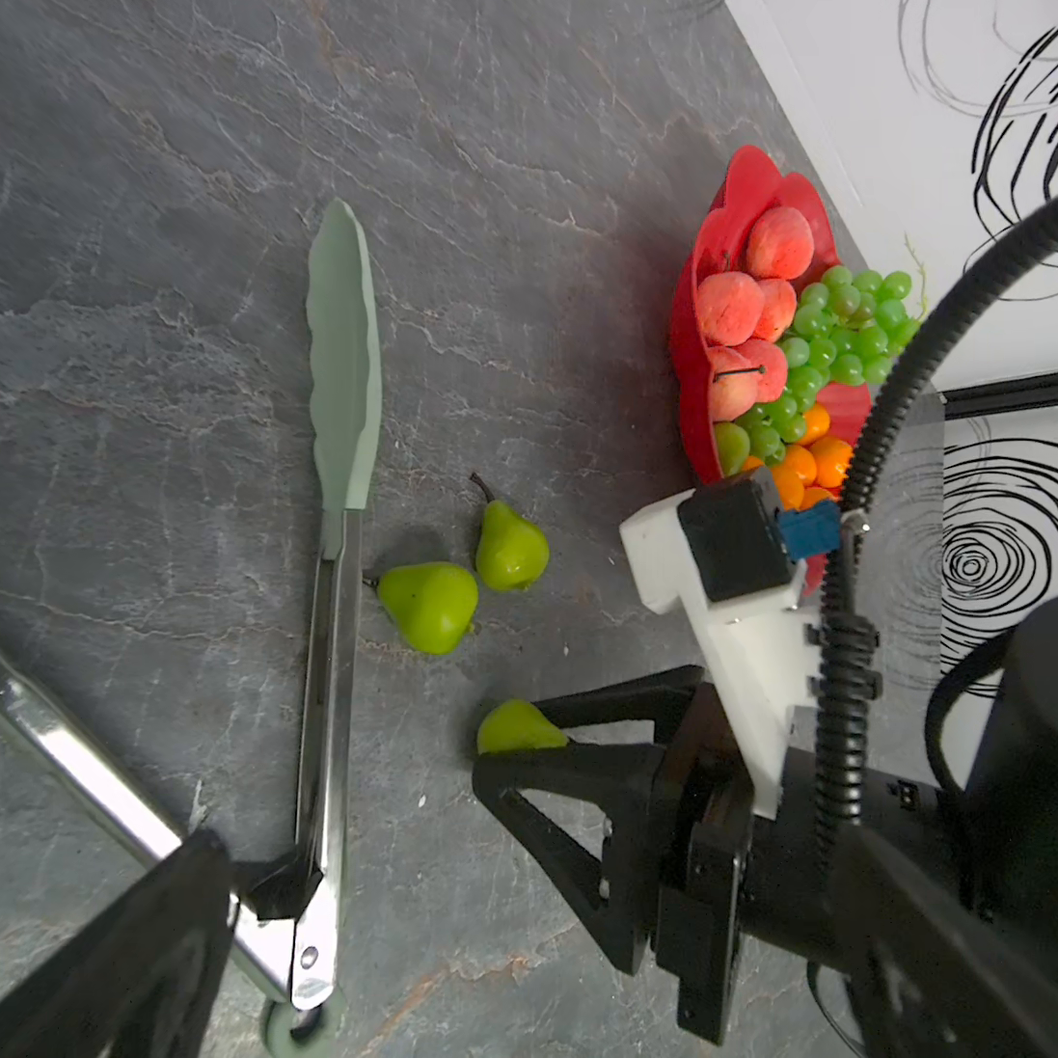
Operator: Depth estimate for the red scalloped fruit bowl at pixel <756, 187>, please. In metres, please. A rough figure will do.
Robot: roughly 0.40 m
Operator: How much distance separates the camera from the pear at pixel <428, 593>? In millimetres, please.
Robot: roughly 222 mm
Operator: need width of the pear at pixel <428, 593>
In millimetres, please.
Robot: roughly 30 mm
